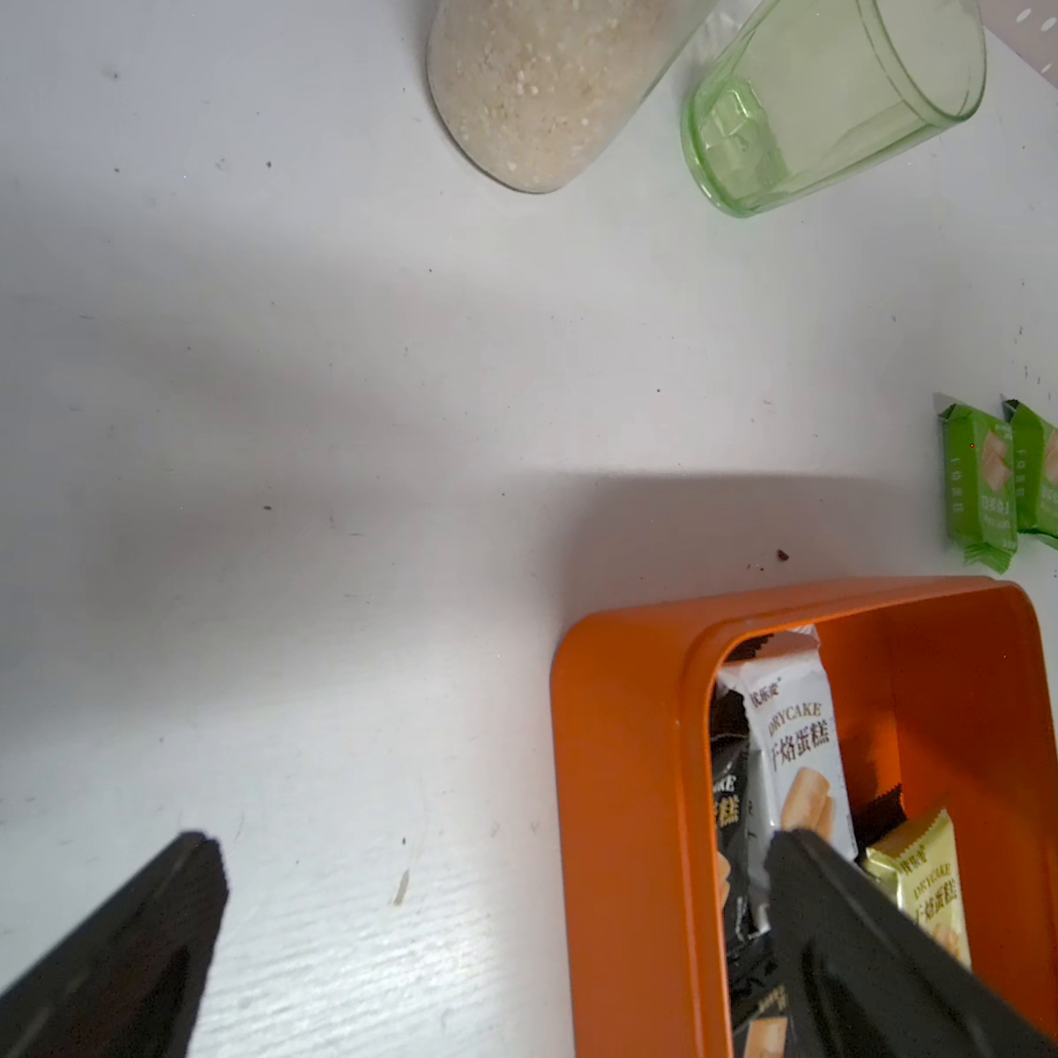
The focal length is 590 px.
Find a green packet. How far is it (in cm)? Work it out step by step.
Location: (1040, 443)
Opposite edges: (1035, 413), (1050, 546)
Size in pixels = sqrt((1050 - 1035)^2 + (546 - 413)^2) = 134 px
Physical size: about 7.4 cm
Depth = focal length * physical size / size in pixels = 590 * 7.4 / 134 = 32.6 cm
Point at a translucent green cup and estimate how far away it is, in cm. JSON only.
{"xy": [835, 82], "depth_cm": 18.6}
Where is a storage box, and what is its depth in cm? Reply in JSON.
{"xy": [928, 644], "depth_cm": 25.4}
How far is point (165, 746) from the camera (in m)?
0.136
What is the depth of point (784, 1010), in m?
0.177
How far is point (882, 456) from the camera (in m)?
0.291
